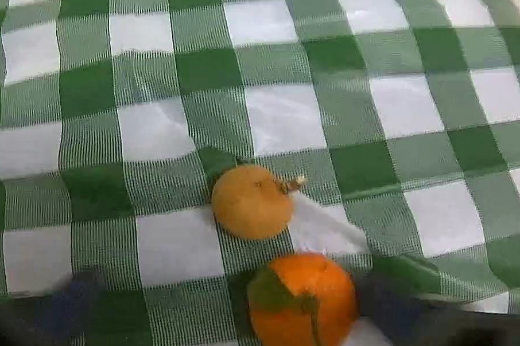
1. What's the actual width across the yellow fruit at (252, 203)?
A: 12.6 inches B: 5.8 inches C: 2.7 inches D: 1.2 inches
D
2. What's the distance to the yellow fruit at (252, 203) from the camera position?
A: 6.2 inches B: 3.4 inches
A
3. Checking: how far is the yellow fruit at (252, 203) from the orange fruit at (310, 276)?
1.4 inches
